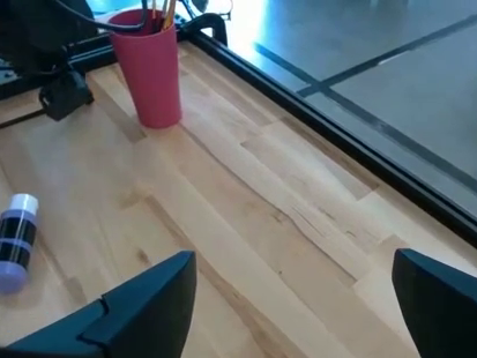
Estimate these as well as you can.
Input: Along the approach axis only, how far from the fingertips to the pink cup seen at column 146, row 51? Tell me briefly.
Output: About 35.7 cm, forward only.
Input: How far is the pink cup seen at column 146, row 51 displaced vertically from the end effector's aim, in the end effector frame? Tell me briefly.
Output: It's 6.9 cm up.
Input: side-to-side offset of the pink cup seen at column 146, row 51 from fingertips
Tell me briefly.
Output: About 14.9 cm to the left, I think.
